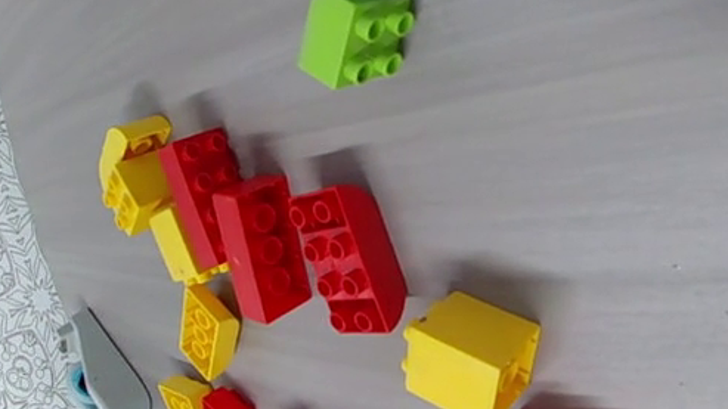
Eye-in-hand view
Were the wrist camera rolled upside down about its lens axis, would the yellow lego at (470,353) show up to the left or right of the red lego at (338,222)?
Left.
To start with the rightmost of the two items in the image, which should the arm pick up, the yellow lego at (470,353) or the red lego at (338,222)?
The yellow lego.
